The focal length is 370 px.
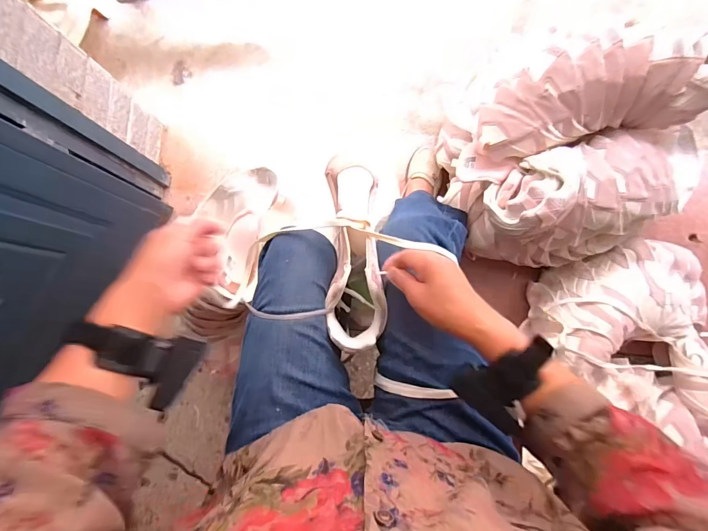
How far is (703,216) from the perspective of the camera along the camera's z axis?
2.857 ft

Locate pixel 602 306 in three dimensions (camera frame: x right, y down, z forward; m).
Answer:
(0.465, 0.076, 0.698)

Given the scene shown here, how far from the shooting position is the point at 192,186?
99.6 cm

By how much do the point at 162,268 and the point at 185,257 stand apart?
31 mm

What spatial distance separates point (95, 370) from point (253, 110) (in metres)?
0.96

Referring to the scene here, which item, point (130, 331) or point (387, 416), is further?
point (387, 416)

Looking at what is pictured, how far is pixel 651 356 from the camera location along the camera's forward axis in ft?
2.78

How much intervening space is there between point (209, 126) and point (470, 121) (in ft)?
2.31

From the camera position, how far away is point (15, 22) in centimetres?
58.7

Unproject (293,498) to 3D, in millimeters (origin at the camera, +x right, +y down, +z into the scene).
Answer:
(-40, 153, 245)

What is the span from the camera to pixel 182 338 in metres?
0.34

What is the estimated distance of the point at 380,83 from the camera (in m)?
1.18

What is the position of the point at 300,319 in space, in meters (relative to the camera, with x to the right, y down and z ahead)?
(-0.065, 0.065, 0.451)

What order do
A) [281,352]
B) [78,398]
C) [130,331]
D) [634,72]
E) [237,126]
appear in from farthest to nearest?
[237,126]
[634,72]
[281,352]
[130,331]
[78,398]

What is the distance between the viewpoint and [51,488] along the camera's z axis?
0.25m

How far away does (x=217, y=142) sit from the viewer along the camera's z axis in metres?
1.03

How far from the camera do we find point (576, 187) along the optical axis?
606mm

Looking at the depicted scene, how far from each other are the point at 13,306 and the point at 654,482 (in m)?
0.91

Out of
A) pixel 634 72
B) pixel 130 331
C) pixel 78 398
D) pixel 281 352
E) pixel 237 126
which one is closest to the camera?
pixel 78 398

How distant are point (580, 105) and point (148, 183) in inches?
36.71

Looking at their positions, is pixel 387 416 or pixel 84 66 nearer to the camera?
pixel 387 416

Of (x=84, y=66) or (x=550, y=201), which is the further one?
(x=84, y=66)

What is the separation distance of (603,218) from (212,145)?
3.082ft
